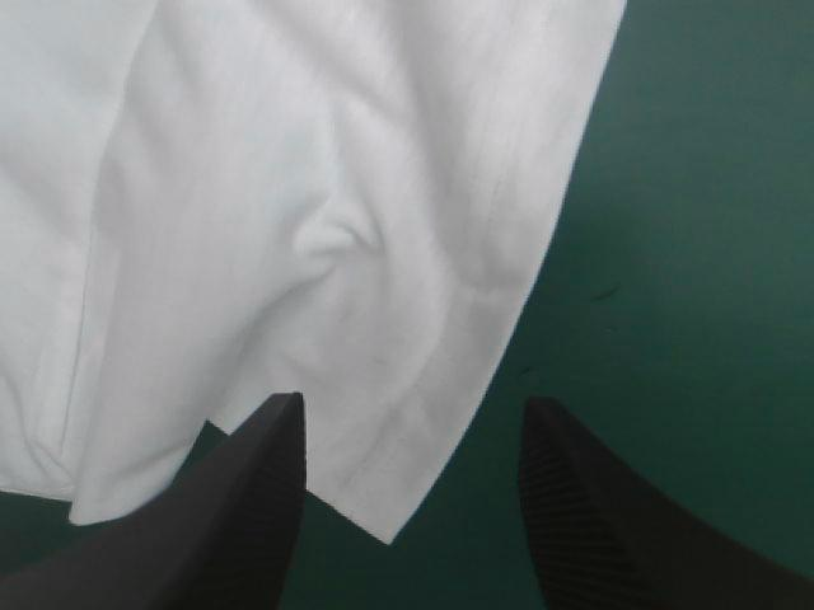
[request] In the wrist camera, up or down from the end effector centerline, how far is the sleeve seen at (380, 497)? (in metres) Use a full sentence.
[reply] The gripper-frame vertical offset from the gripper line to the sleeve seen at (380, 497) comes out to 0.060 m down.
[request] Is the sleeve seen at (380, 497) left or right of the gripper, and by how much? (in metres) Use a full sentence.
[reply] The lateral shift required before the jaws line up with the sleeve seen at (380, 497) is 0.009 m left.
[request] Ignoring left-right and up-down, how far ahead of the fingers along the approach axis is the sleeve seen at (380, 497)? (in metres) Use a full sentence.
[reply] Looking down the gripper's axis, the fingertips are behind the sleeve seen at (380, 497) by 0.055 m.
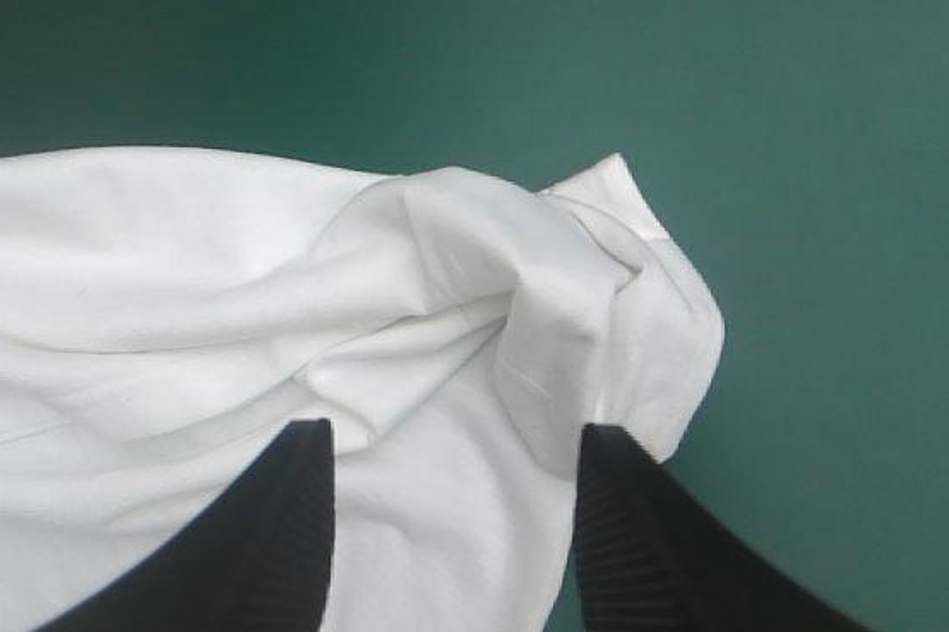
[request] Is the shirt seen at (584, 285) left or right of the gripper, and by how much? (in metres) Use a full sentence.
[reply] The lateral shift required before the jaws line up with the shirt seen at (584, 285) is 0.034 m right.
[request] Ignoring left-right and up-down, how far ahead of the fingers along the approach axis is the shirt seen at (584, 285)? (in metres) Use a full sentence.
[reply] Looking down the gripper's axis, the fingertips are behind the shirt seen at (584, 285) by 0.098 m.
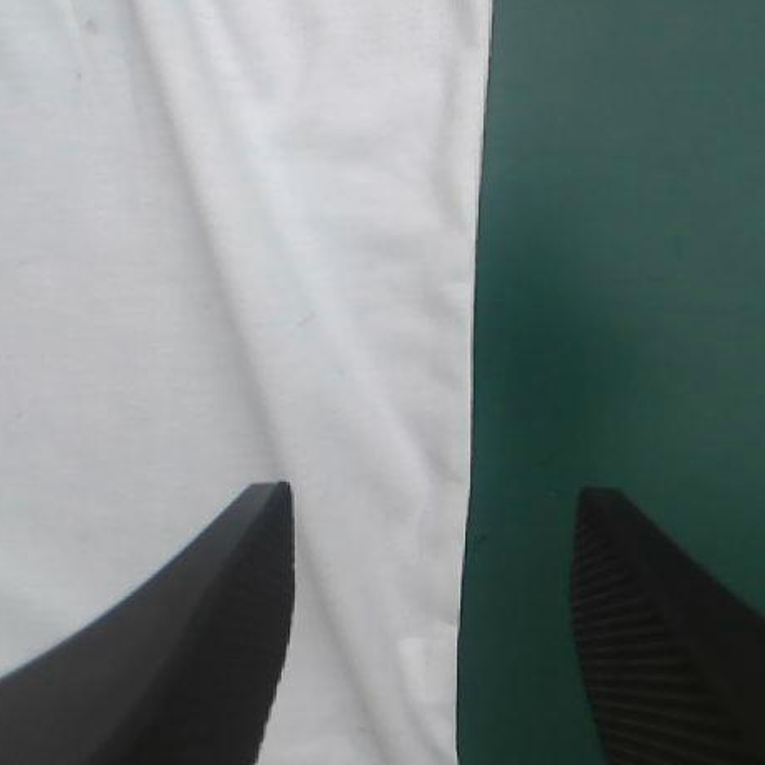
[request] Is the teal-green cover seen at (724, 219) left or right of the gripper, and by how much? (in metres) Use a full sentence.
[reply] The lateral shift required before the jaws line up with the teal-green cover seen at (724, 219) is 0.083 m right.
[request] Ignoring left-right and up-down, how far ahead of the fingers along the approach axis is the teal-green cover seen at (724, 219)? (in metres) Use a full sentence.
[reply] Looking down the gripper's axis, the fingertips are behind the teal-green cover seen at (724, 219) by 0.126 m.
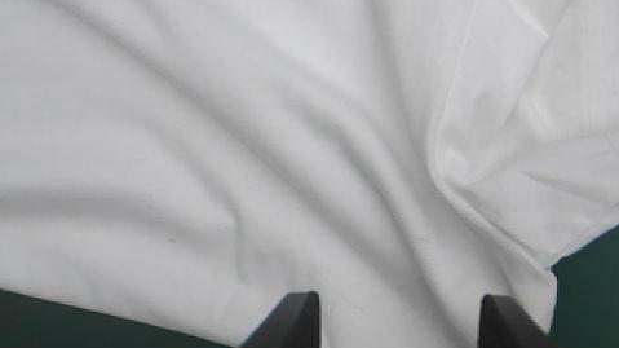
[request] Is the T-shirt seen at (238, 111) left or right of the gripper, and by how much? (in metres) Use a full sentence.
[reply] The lateral shift required before the jaws line up with the T-shirt seen at (238, 111) is 0.069 m left.
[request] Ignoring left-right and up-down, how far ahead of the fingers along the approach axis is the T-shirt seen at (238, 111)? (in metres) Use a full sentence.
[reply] Looking down the gripper's axis, the fingertips are behind the T-shirt seen at (238, 111) by 0.170 m.
